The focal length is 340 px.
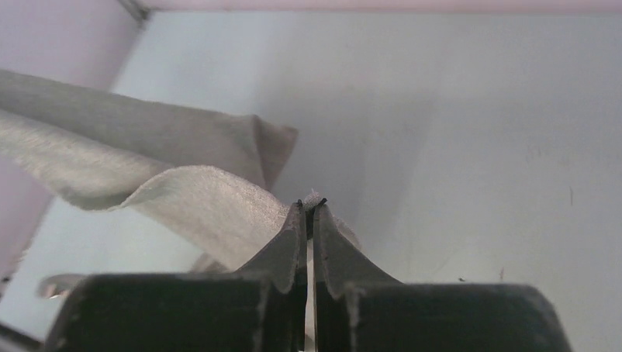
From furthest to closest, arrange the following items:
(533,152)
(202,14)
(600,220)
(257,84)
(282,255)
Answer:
(202,14) > (257,84) > (533,152) > (600,220) > (282,255)

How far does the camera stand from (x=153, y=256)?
55.5 cm

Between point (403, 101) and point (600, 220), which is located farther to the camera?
point (403, 101)

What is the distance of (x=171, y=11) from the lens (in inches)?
31.31

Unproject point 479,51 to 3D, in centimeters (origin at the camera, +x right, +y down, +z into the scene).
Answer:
(28.0, -20.7, 54.7)

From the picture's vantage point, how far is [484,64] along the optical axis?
1.759 ft

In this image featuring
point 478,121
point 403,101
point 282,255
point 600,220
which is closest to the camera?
point 282,255

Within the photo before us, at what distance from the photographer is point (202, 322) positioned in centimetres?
3.1

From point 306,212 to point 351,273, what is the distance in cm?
5.9

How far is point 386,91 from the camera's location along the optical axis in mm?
563

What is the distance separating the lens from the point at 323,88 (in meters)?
0.60

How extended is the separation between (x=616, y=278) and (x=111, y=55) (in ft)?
3.32

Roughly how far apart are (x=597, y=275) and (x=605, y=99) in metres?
0.25

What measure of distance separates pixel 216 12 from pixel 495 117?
62.4 centimetres

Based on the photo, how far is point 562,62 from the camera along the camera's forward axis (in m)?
0.50

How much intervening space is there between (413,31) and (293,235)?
596 millimetres

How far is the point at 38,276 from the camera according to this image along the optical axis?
1.971 feet

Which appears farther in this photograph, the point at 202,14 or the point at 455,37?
the point at 202,14

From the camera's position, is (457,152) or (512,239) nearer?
(512,239)

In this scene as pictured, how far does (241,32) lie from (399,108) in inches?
15.24

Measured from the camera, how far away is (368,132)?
54.3cm

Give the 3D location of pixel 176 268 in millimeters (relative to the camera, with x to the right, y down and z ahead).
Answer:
(-215, 148, 536)

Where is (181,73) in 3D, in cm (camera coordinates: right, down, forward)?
(-27.4, -21.8, 70.8)
